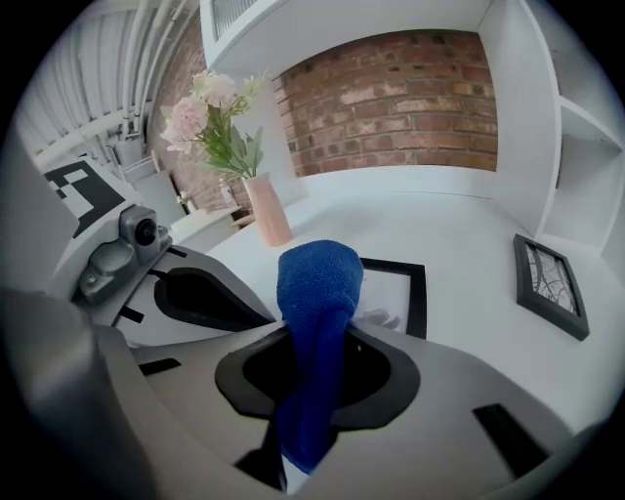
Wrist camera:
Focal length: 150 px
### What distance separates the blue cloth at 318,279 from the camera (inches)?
3.8 in

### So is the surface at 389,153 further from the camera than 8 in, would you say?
yes

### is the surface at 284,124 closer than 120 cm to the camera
yes

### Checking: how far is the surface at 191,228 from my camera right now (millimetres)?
784 mm

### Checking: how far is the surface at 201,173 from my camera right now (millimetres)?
1010 mm

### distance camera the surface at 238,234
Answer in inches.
15.2 in

